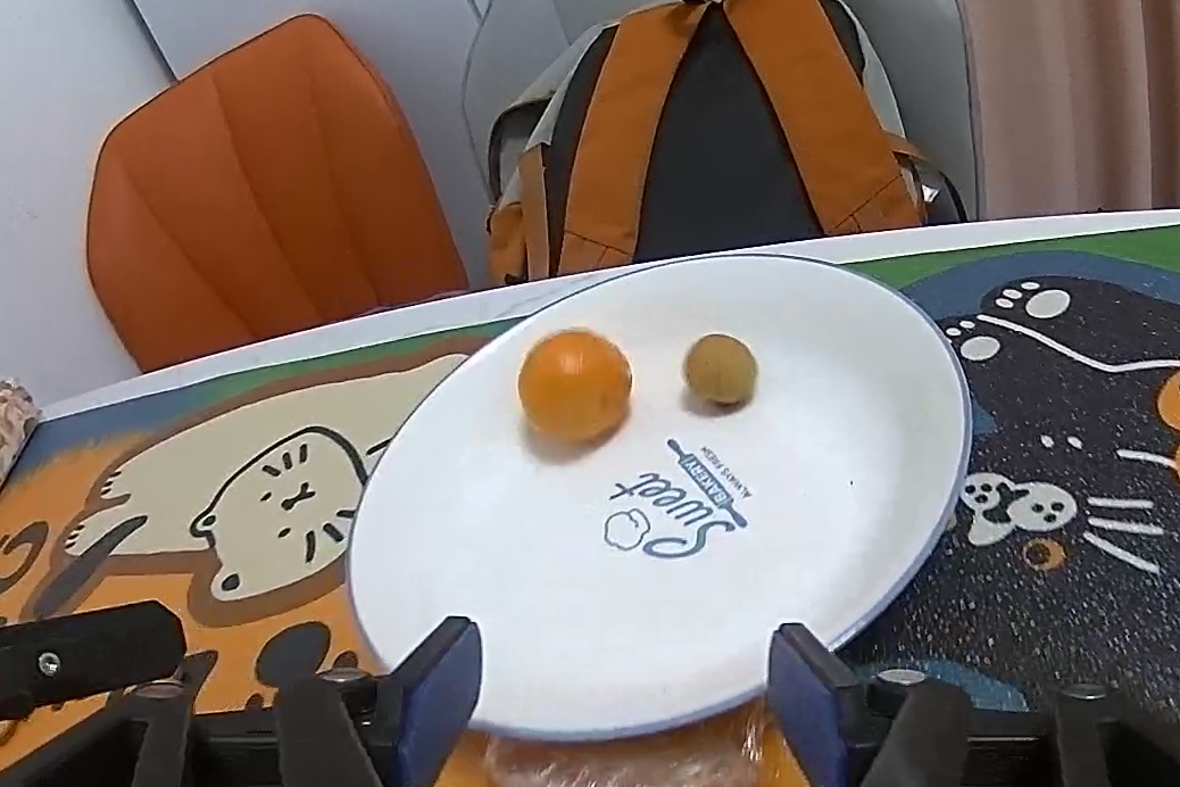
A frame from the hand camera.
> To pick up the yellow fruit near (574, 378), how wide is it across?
Roughly 4.2 cm.
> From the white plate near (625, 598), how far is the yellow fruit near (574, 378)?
Roughly 8.4 cm.
